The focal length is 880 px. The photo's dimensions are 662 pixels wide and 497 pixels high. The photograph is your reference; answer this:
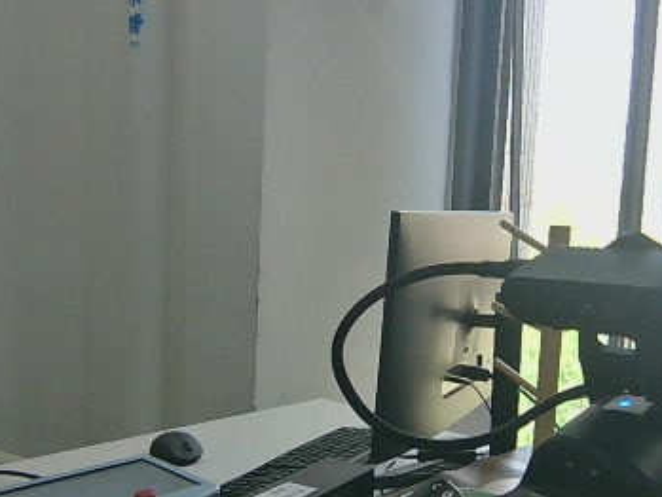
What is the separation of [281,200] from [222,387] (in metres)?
0.597

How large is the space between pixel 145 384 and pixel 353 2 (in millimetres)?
1353

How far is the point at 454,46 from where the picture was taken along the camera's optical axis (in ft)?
10.655

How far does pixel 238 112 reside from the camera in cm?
259.7

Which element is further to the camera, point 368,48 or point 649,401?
point 368,48

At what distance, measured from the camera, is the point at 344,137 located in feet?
9.288

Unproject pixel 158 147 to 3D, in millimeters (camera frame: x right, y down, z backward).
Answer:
(-513, -300, -2706)

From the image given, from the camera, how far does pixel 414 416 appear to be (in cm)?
116.2

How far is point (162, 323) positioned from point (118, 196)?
0.415 m

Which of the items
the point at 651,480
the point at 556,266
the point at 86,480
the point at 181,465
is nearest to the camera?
the point at 651,480

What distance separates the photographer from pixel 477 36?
322.9 centimetres

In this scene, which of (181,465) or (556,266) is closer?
(556,266)

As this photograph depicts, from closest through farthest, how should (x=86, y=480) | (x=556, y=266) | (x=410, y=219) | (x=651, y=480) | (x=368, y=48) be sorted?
(x=651, y=480) < (x=556, y=266) < (x=410, y=219) < (x=86, y=480) < (x=368, y=48)

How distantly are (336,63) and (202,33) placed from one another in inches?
16.26

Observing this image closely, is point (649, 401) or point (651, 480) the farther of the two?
point (649, 401)

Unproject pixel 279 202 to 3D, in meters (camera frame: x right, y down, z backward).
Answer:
(-0.150, -0.136, -2.642)

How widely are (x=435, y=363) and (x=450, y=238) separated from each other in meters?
0.174

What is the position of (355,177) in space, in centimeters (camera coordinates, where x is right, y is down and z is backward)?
(8.1, -22.9, -289.3)

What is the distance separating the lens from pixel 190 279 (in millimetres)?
2726

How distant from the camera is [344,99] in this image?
281.1 centimetres

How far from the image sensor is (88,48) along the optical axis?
9.078ft

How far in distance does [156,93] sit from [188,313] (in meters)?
0.662

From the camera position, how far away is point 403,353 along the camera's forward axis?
110.8 centimetres
